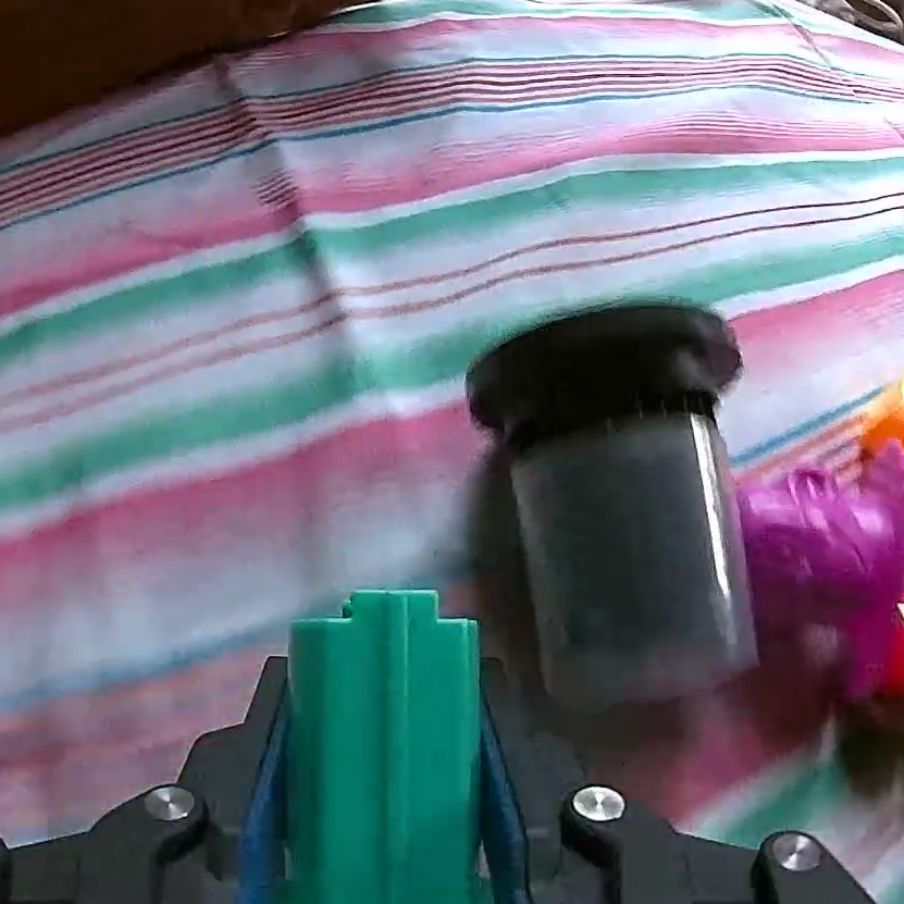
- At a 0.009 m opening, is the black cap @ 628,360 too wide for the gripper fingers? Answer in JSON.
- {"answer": true}
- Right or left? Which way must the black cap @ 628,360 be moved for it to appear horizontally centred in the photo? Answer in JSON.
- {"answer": "left"}
